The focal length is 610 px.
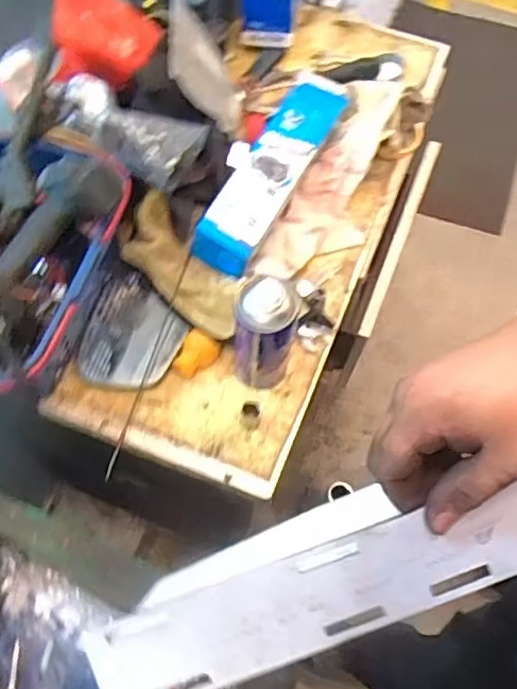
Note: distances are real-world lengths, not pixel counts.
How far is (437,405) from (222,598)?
6.51 inches

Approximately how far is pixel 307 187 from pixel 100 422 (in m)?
0.392

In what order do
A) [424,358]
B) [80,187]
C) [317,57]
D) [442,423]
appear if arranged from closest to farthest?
[442,423]
[80,187]
[317,57]
[424,358]

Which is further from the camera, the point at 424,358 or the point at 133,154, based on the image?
the point at 424,358

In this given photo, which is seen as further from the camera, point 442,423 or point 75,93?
point 75,93

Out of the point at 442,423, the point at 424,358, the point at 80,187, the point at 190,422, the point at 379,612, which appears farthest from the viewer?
the point at 424,358

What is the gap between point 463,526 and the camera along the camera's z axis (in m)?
0.350

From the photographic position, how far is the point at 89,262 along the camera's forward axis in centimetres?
68.3

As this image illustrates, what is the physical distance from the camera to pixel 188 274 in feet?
2.461

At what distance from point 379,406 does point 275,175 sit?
2.847 feet

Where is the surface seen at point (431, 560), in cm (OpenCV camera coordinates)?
(9.8, 12.3, 35.0)

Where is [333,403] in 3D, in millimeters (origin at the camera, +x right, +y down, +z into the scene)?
(179, 142, 1463)

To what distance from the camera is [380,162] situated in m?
0.877

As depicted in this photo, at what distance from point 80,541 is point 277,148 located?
51.4cm

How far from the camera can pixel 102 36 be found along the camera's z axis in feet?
2.394

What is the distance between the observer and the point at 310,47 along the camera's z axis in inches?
38.28

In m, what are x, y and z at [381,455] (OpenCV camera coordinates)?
(0.067, 0.061, 0.337)

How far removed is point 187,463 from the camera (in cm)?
69.0

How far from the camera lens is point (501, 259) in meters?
1.612

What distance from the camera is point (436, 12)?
199.8 centimetres

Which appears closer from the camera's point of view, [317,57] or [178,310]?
[178,310]

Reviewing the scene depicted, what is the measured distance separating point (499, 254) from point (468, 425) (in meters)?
1.431

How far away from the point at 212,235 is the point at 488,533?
46.3cm
